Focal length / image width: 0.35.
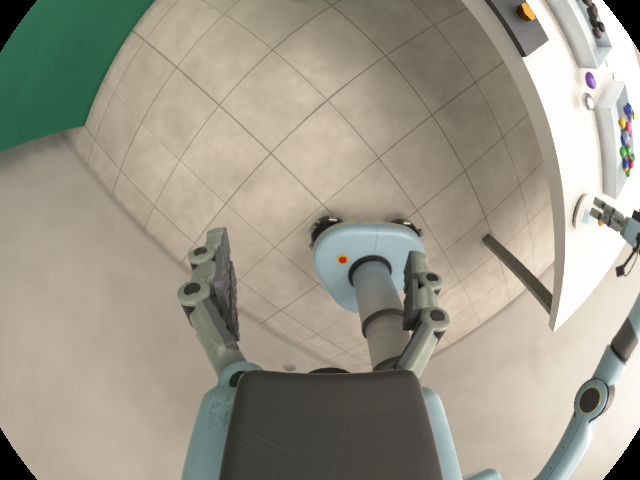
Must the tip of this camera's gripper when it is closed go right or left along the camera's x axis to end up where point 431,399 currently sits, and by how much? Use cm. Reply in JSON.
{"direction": "right", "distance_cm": 2.9}

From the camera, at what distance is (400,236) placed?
2.844 ft

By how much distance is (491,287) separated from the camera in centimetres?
138.3

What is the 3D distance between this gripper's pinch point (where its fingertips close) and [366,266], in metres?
0.763

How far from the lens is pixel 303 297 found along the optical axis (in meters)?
1.368

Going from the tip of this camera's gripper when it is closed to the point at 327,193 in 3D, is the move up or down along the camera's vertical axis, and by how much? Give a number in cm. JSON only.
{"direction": "up", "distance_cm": 23.4}

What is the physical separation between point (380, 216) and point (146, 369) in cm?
138.2

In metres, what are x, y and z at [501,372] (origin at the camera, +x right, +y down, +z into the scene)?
(1.477, 1.078, 1.161)

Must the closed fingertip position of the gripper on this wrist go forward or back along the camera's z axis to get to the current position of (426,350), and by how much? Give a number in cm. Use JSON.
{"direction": "back", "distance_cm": 6.8}

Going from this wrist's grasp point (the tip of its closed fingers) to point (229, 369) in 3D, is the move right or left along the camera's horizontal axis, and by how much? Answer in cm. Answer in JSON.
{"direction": "left", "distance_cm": 2.6}

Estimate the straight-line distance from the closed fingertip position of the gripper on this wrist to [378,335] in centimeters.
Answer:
56.1

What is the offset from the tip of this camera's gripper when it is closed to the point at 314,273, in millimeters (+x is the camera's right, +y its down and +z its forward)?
(-31, 180, 1130)

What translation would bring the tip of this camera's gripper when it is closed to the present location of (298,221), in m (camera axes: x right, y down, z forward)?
(-0.108, -0.106, 0.971)

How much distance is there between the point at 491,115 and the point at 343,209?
0.984 metres

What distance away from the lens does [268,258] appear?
1225 mm

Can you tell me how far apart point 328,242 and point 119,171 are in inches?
52.42

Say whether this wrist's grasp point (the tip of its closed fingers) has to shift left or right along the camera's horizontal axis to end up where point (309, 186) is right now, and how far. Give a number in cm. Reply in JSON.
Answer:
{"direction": "left", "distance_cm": 4.9}

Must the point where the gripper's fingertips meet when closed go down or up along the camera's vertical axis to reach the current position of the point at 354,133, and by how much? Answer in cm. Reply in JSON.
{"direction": "up", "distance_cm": 48.5}

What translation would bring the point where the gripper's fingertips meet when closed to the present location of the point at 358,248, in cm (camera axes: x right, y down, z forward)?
(15.5, 2.1, 74.6)

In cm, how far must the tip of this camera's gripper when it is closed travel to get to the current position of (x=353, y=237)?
73.4
